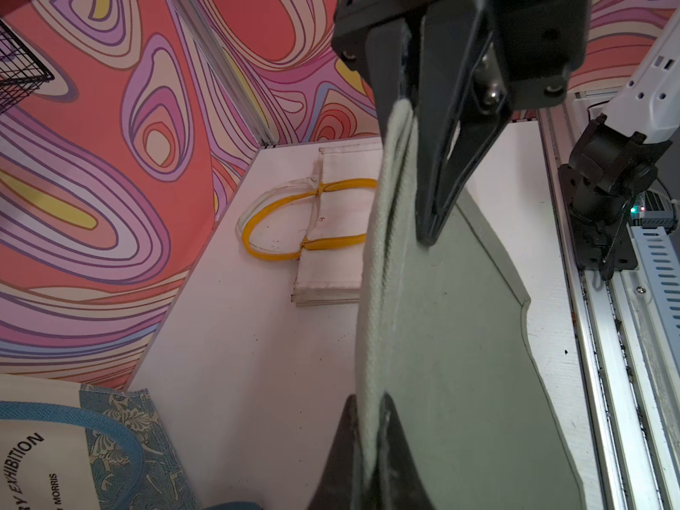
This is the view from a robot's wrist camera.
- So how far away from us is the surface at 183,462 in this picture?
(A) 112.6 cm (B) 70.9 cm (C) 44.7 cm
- (C) 44.7 cm
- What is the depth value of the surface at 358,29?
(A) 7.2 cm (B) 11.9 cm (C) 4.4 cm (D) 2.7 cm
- (B) 11.9 cm
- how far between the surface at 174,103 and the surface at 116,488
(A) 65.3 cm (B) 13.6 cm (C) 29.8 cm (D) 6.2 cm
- (A) 65.3 cm
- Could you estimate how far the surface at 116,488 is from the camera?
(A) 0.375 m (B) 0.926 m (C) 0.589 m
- (A) 0.375 m
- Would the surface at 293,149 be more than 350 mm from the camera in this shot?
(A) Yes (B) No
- (A) Yes
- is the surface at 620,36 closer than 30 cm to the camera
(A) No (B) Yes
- (A) No
